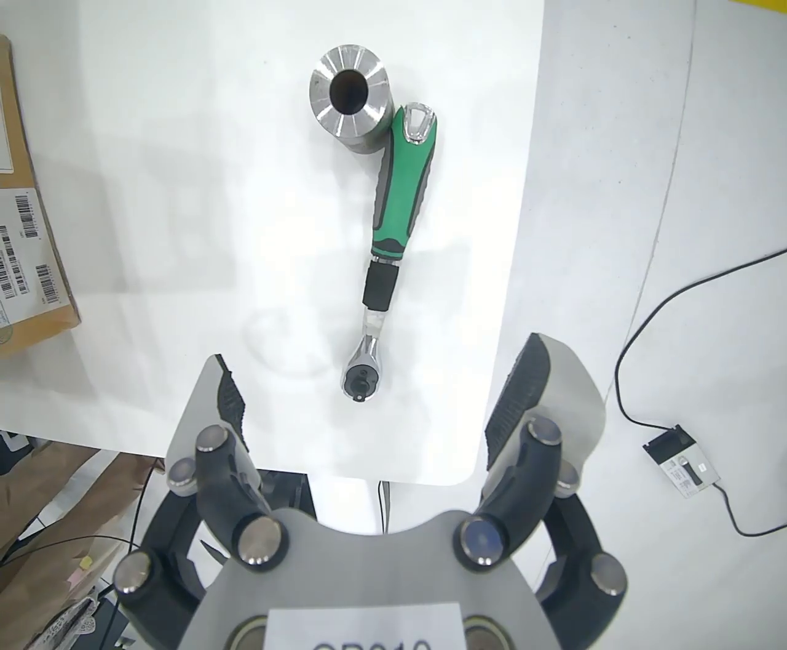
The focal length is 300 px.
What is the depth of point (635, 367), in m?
0.790
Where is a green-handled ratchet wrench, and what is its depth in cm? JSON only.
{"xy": [395, 202], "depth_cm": 18.0}
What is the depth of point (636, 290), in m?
0.719
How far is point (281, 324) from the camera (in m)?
0.249
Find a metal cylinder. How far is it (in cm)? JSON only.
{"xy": [353, 98], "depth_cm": 14.1}
